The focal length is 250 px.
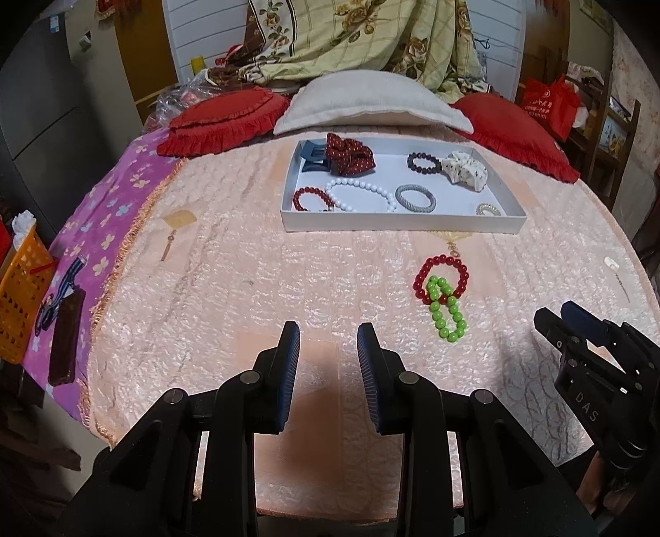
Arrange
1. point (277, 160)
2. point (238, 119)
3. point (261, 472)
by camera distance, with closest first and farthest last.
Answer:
point (261, 472)
point (277, 160)
point (238, 119)

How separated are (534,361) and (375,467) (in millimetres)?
191

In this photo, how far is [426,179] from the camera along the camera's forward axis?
36.8 centimetres

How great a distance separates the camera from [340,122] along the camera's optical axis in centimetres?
48.4

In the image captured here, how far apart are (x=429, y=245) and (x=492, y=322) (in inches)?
4.61

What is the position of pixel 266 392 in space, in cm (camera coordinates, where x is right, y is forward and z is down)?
(-2.0, 7.4, 3.9)

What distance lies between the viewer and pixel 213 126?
45.3 centimetres

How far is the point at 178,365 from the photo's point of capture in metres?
0.21

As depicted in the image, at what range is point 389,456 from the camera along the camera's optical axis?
15.7 cm

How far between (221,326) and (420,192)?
1.044 ft

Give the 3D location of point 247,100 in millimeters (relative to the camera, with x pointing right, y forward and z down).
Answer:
(-186, 480, -399)

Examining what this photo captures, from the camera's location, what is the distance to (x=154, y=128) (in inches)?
27.88

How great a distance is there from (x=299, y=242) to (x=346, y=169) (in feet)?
0.48

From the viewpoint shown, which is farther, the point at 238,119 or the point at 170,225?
the point at 238,119

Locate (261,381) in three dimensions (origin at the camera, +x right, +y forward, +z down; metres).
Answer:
(-0.022, 0.076, 0.036)

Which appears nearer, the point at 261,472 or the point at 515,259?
the point at 261,472

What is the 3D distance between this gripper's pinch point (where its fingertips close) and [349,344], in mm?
98

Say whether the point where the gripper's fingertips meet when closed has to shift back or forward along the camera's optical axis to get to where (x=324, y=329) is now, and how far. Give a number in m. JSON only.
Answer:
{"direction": "forward", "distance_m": 0.101}

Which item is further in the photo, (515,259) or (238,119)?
(238,119)

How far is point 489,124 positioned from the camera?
1.491 feet

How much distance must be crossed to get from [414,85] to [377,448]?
2.135 feet

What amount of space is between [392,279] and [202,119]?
1.744 ft

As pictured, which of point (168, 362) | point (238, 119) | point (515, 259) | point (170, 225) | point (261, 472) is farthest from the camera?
point (238, 119)

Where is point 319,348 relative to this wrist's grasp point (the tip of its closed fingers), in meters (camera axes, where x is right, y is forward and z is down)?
(-0.007, 0.090, 0.035)

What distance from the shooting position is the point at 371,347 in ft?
0.33

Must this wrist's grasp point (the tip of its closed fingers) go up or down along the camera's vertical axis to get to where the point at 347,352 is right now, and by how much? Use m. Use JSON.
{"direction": "down", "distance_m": 0.038}

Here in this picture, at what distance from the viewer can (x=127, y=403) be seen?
0.18 metres
